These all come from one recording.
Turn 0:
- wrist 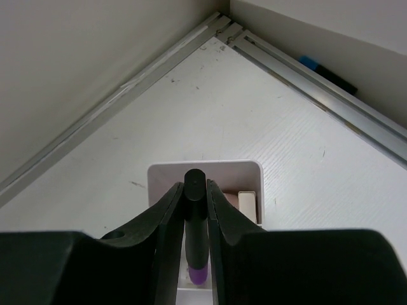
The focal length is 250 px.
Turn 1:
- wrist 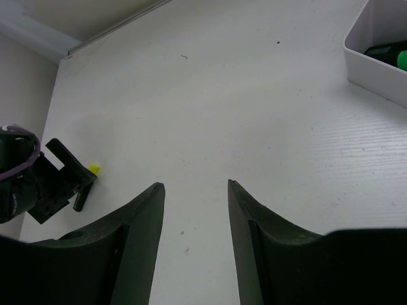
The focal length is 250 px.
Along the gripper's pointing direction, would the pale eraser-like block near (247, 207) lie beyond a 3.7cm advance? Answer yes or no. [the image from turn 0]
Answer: No
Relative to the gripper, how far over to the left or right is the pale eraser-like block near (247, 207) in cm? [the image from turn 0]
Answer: Right 4.2cm
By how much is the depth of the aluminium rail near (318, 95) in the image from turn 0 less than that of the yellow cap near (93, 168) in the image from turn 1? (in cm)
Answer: 15.6cm
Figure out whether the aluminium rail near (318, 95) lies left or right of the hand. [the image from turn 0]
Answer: Right
